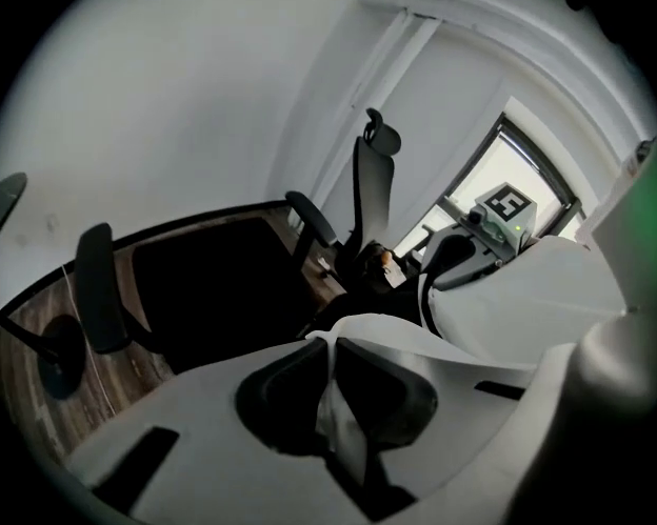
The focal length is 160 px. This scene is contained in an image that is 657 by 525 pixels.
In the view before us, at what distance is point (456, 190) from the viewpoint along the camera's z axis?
3.499 ft

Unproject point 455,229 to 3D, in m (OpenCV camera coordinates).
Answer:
(0.191, -0.049, 0.199)

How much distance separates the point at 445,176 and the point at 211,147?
149.8 cm

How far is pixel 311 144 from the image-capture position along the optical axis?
4.192ft

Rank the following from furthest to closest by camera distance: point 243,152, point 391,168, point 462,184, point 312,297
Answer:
point 462,184, point 243,152, point 391,168, point 312,297

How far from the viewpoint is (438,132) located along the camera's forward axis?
0.72 meters

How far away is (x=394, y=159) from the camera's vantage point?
0.95 meters

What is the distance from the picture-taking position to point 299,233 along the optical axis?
152.3 centimetres

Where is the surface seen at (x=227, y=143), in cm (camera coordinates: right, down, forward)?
(-64.1, -75.7, 76.9)

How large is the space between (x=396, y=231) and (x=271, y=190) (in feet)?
3.81

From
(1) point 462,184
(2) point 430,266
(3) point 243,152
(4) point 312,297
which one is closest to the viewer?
(2) point 430,266

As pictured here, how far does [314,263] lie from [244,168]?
3.201 feet

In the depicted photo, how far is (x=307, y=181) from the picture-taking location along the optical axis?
164.4cm

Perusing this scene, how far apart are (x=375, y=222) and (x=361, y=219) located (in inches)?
7.16

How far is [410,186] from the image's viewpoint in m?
0.98

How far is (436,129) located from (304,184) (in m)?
1.33

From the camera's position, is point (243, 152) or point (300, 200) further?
point (243, 152)

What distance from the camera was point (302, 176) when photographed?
1526 mm

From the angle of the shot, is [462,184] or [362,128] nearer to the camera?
[362,128]

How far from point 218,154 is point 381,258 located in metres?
1.22

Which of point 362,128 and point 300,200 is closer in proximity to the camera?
point 300,200

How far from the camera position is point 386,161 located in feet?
2.41

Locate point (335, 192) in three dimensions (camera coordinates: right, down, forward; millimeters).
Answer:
(56, -586, 1250)
